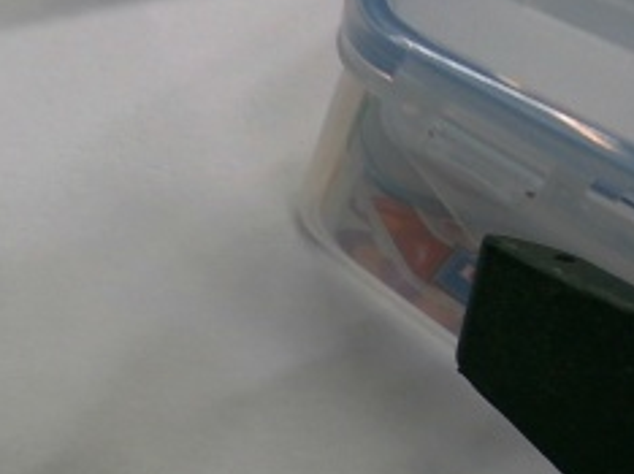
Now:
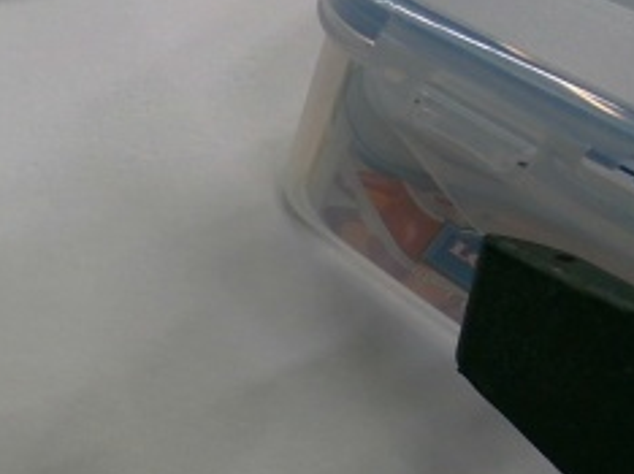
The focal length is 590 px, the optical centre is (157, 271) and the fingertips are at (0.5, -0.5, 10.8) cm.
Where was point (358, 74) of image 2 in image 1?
[375, 106]
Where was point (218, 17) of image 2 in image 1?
[235, 45]
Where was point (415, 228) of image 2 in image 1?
[426, 251]
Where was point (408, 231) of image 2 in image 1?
[418, 254]
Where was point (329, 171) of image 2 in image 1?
[343, 196]
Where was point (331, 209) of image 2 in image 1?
[345, 232]
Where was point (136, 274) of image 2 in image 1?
[152, 288]
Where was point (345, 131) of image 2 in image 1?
[360, 158]
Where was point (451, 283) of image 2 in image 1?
[460, 304]
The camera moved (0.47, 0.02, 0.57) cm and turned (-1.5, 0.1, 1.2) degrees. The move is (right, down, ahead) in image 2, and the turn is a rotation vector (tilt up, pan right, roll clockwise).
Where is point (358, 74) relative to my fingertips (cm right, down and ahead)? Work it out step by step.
In image 1: (375, 106)
Lens distortion: small
Corrected for the turn = (375, 106) rotated by (1.5, -0.1, -1.2) degrees = (372, 85)
Disparity in x = 372 - 358 = 14 px
Pixels from centre = 372 - 157 = 215 px
Depth = (focal length · move right - pixels from centre · move ahead) / disparity = (590 · 0.47 - 215 · 0.57) / 14 = (277.3 - 122.55) / 14 = 154.75 / 14 = 11.1 cm
Right of the camera = (x - centre x) · depth / focal length = (358 - 157) · 11.1 / 590 = 3.8 cm
Down from the camera = (y - centre y) · depth / focal length = (74 - 271) · 11.1 / 590 = -3.7 cm
From the fingertips = (right, down, depth) - fingertips = (3.8, -3.7, 11.1) - (0.5, -0.5, 10.8) = (3.3, -3.2, 0.3) cm
Between the fingers? no
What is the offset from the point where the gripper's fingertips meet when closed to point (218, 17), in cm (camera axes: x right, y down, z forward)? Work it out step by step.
In image 1: (235, 45)
Lens distortion: small
Corrected for the turn = (235, 45) rotated by (1.5, -0.1, -1.2) degrees = (230, 26)
Disparity in x = 230 - 218 = 12 px
Pixels from centre = 230 - 157 = 73 px
Depth = (focal length · move right - pixels from centre · move ahead) / disparity = (590 · 0.47 - 73 · 0.57) / 12 = (277.3 - 41.61) / 12 = 235.69 / 12 = 19.6 cm
Right of the camera = (x - centre x) · depth / focal length = (218 - 157) · 19.6 / 590 = 2.0 cm
Down from the camera = (y - centre y) · depth / focal length = (17 - 271) · 19.6 / 590 = -8.4 cm
From the fingertips = (right, down, depth) - fingertips = (2.0, -8.4, 19.6) - (0.5, -0.5, 10.8) = (1.5, -7.9, 8.8) cm
Between the fingers? no
